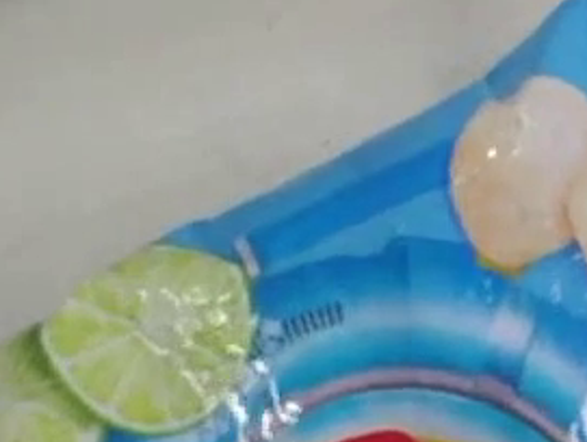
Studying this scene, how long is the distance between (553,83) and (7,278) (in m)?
0.106

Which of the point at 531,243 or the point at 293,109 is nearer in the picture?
the point at 531,243

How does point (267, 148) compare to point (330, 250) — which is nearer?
point (330, 250)

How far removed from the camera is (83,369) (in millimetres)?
138

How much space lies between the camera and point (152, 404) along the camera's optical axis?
0.137m

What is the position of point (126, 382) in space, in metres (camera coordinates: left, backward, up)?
(0.021, -0.138, -0.021)

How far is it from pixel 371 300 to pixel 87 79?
0.086 m

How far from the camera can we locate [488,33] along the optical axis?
0.179m

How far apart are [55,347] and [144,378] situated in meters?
0.012

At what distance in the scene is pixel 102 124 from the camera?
199 millimetres

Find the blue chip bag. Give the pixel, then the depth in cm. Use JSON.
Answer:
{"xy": [585, 310], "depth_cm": 13.9}

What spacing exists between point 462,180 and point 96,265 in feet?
0.258

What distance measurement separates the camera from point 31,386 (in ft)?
0.451

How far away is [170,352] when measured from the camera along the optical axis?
0.460 feet

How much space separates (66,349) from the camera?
13.9 centimetres

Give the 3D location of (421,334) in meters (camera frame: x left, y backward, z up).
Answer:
(-0.017, -0.139, -0.015)

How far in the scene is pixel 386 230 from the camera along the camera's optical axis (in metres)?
0.143

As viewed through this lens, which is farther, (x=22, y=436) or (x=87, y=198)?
(x=87, y=198)
